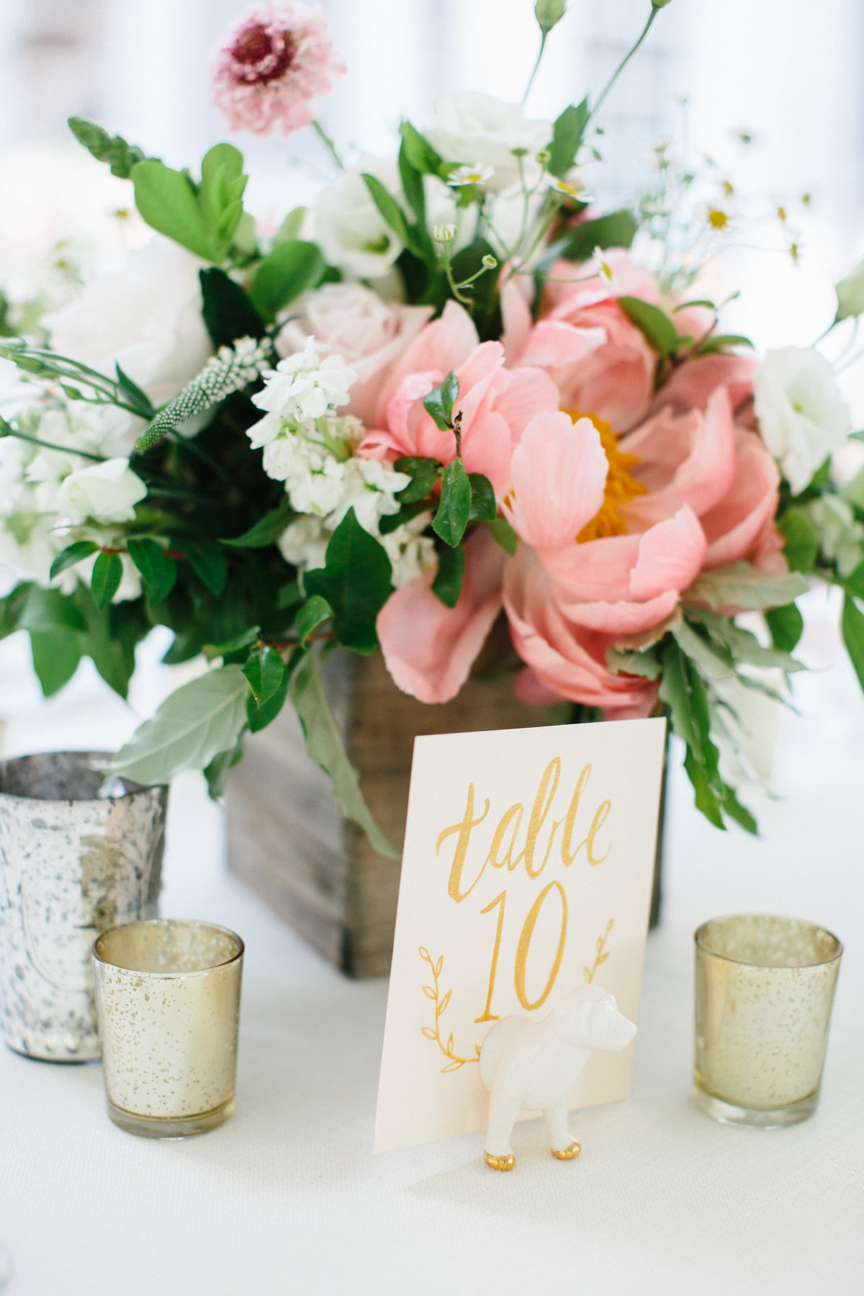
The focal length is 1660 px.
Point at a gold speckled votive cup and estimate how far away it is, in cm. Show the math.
Location: (168, 1025)
Edges: (166, 919), (171, 1137)
Size in the image = √((171 - 166)² + (1137 - 919)²) = 218 px
True size ≈ 8.1 cm
Distance from the camera = focal length × true size / size in the image = 1660 × 8.1 / 218 = 61.7 cm
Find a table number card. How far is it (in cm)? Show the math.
Location: (515, 906)
Edges: (413, 1143), (588, 727)
Size in the image = √((588 - 413)² + (1143 - 727)²) = 451 px
True size ≈ 17.1 cm
Distance from the camera = focal length × true size / size in the image = 1660 × 17.1 / 451 = 62.9 cm
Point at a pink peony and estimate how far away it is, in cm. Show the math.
Location: (476, 401)
Edges: (382, 395), (556, 406)
Size in the image = √((556 - 382)² + (406 - 395)²) = 174 px
True size ≈ 6.8 cm
Distance from the camera = focal length × true size / size in the image = 1660 × 6.8 / 174 = 64.9 cm
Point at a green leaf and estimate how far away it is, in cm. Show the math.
Location: (332, 752)
Edges: (298, 669), (389, 858)
Size in the image = √((389 - 298)² + (858 - 669)²) = 210 px
True size ≈ 8.5 cm
Distance from the camera = focal length × true size / size in the image = 1660 × 8.5 / 210 = 67.2 cm
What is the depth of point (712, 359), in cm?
75.6
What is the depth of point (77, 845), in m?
0.660
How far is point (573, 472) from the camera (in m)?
0.626
